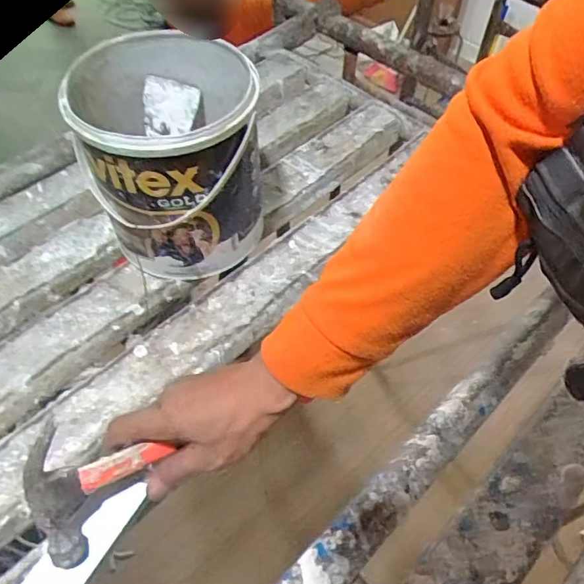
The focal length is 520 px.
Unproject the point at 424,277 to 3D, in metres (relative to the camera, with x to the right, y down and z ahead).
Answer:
(0.083, -0.009, 0.328)

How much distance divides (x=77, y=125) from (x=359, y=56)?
64.8 cm

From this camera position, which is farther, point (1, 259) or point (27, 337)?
point (1, 259)

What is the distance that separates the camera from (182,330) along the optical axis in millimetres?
553

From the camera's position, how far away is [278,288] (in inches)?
23.16

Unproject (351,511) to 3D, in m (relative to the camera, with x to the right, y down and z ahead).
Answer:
(0.050, 0.185, 0.438)

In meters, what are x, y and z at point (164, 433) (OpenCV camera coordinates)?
(-0.096, 0.106, 0.389)

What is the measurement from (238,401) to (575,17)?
1.012 feet

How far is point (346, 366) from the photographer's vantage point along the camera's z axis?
0.373 metres

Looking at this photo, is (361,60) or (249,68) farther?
(361,60)

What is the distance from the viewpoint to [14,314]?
56.6 centimetres

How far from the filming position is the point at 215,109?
0.598 metres

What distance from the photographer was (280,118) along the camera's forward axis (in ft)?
2.527

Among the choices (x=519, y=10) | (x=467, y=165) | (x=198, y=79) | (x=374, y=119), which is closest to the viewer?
(x=467, y=165)

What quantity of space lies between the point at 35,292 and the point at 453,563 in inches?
19.51

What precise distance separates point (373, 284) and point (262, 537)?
2.048m

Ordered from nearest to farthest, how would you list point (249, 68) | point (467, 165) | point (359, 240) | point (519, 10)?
point (467, 165) < point (359, 240) < point (249, 68) < point (519, 10)

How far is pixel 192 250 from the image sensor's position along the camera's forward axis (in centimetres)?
54.7

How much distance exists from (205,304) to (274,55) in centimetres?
52.8

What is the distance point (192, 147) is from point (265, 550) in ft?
6.755

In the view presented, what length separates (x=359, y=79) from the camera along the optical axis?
1.015 meters

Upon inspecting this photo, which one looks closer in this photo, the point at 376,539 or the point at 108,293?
the point at 376,539

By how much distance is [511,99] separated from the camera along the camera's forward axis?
274mm
